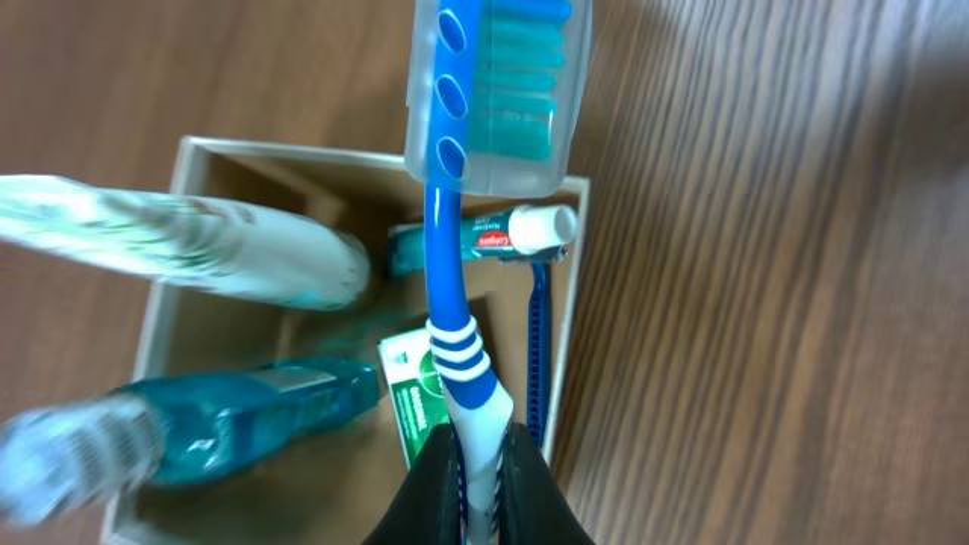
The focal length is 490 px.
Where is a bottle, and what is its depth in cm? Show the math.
Position in the image: (176, 430)
Edge pixels: (171, 376), (197, 484)
Size in the image = √((197 - 171)² + (484 - 376)²) = 111 px
Real size ≈ 4.1 cm
Depth = focal length · real size / size in the image = 490 · 4.1 / 111 = 18.1 cm
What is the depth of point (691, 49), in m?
0.289
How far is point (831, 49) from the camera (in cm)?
27.4
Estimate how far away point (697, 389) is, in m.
0.270
